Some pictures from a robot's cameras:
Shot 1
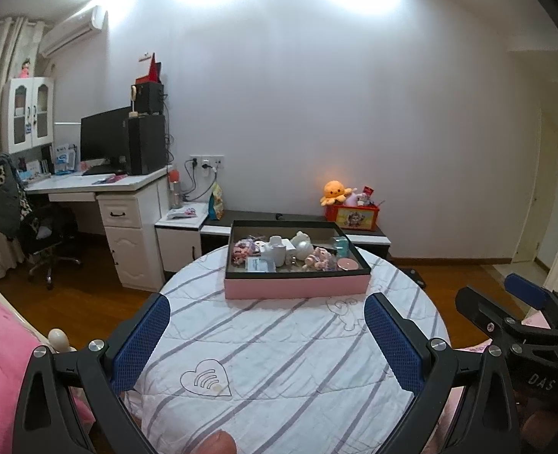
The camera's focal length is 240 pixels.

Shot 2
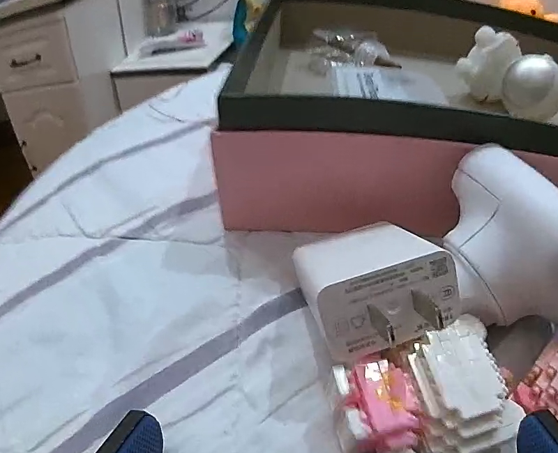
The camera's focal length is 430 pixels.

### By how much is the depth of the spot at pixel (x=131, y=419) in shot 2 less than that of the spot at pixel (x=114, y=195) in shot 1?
95.9 centimetres

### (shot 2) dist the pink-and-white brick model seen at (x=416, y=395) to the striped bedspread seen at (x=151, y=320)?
9.2 centimetres

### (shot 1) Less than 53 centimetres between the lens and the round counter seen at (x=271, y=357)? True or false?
true

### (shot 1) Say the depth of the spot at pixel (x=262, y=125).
145.2 centimetres

